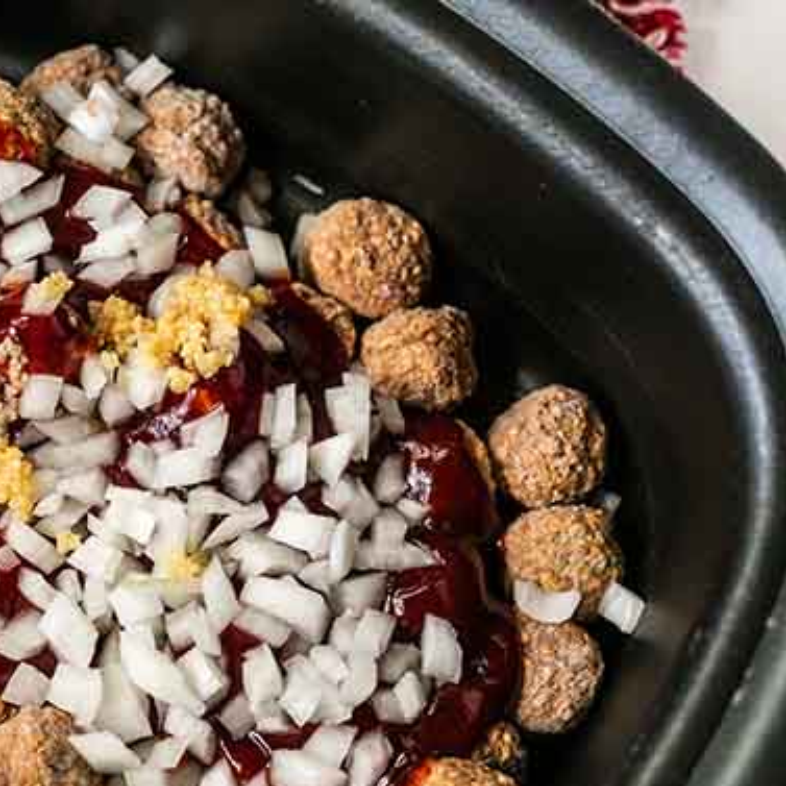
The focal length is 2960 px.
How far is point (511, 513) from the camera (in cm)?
60.9
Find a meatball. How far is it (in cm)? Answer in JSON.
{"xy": [36, 780], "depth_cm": 55.6}
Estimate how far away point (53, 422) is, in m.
0.588
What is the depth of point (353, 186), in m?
0.624
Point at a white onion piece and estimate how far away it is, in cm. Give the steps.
Position in the image: (288, 605)
Endpoints: (247, 582), (326, 624)
Apparent size = sqrt((326 - 247)**2 + (624 - 582)**2) = 89 px
True size ~ 1.8 cm
Distance from the camera = focal length * true size / apparent size = 2960 * 1.8 / 89 = 59.9 cm
